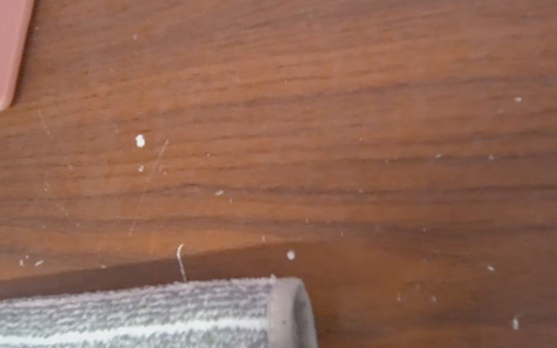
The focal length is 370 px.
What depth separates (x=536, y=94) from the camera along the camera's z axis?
113 millimetres

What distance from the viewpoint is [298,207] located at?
13.3 cm

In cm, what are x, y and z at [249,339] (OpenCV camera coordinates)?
(-0.8, 4.5, 10.5)

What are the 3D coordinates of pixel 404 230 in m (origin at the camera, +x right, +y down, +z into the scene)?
(0.041, 0.017, 0.119)

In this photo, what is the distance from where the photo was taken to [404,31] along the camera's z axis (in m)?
0.13

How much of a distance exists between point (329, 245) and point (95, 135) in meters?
0.12

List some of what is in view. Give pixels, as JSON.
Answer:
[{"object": "loose pale thread", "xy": [181, 262]}]

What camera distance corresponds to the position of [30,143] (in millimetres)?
185

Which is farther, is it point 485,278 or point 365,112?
point 365,112

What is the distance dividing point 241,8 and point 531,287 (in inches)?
5.35

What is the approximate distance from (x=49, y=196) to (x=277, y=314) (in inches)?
5.22

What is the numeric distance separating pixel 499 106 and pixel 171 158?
11.9cm

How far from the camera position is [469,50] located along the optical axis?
0.399ft

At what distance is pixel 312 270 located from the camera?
5.01 inches

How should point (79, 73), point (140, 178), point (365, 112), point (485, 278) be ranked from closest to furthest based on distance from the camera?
point (485, 278) → point (365, 112) → point (140, 178) → point (79, 73)

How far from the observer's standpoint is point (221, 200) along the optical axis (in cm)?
14.4

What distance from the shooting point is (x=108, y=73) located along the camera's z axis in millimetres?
175

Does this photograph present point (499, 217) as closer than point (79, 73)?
Yes
